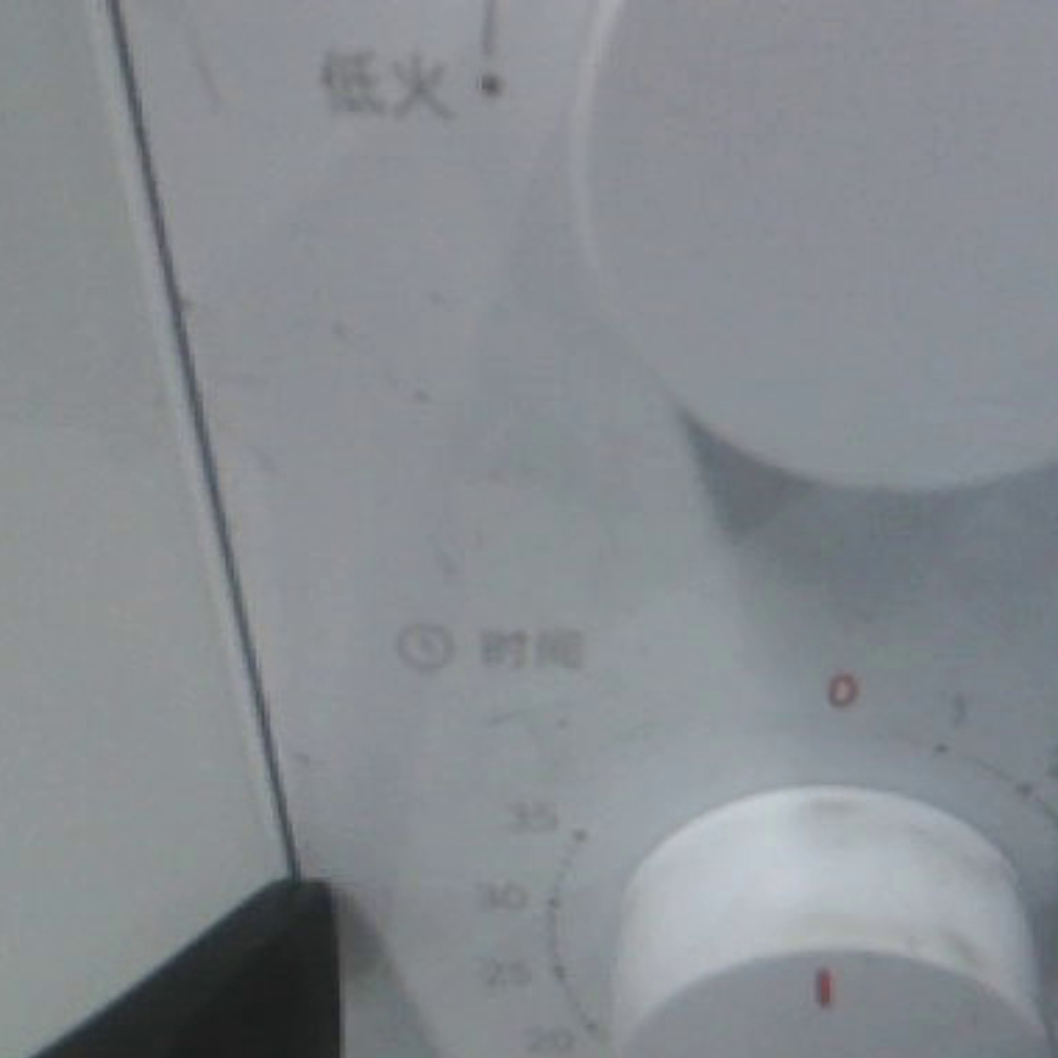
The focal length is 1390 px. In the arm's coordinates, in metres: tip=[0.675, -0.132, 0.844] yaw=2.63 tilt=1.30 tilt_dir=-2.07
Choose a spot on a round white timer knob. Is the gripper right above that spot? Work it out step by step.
Round white timer knob: pixel (833, 1051)
Where the gripper would land: (734, 977)
Gap right in the image ≈ 0.008 m
Gap up in the image ≈ -0.010 m
Image right, in the arm's axes = (cos(yaw), sin(yaw)) = (cos(2.63), sin(2.63)) = (-0.872, 0.490)
Image up, in the arm's axes = (-sin(yaw), cos(yaw)) = (-0.490, -0.872)
Move = gap right · image right + gap up · image up = 0.008 · (-0.872, 0.490) + (-0.010) · (-0.490, -0.872) = (-0.002, 0.013) m
New position = tip + move = (0.675, -0.132) + (-0.002, 0.013) = (0.673, -0.119) m
Length of the move = √((-0.002)² + 0.013²) = 0.013 m
Lined up (within 0.02 m)? 0.013 < 0.02, so yes
